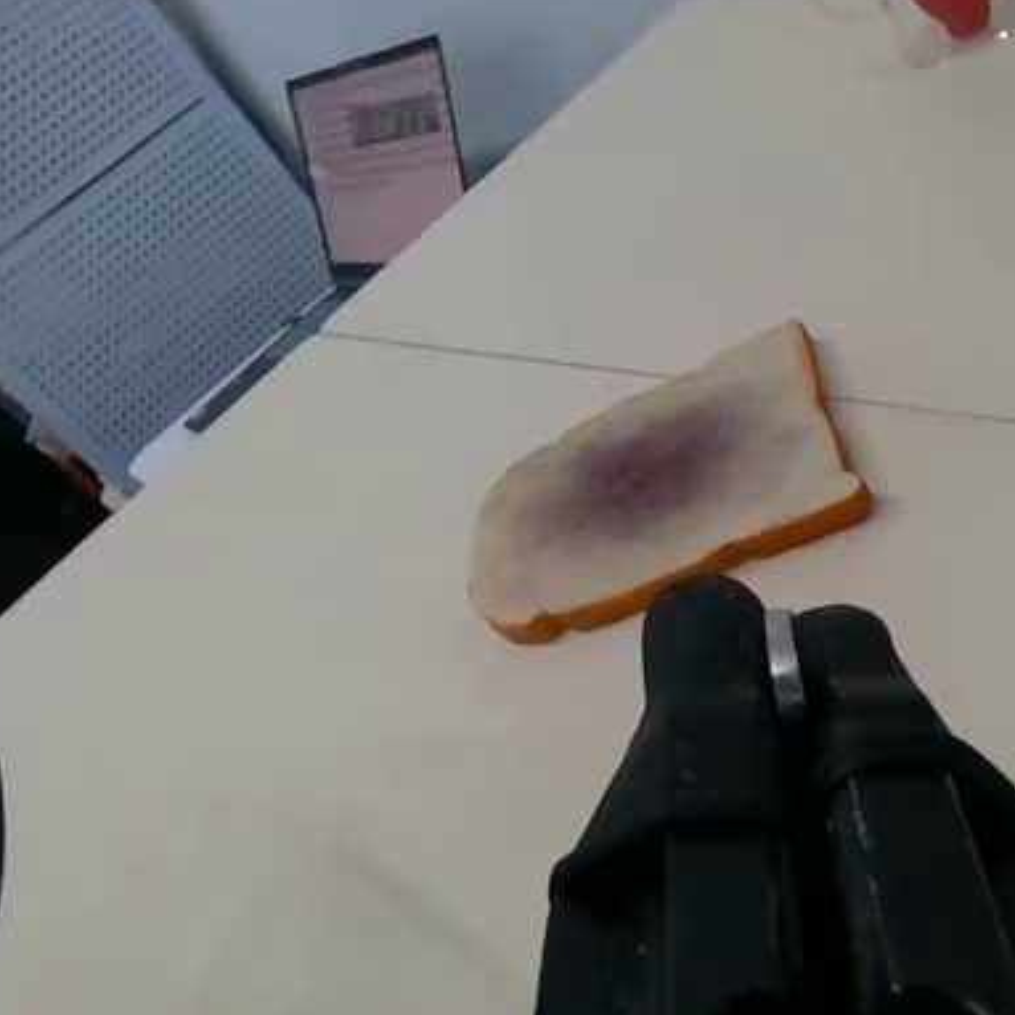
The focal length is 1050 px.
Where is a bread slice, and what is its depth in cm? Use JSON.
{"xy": [708, 473], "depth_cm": 33.6}
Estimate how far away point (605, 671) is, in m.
0.311
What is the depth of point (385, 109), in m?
1.004
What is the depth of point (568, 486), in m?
0.371
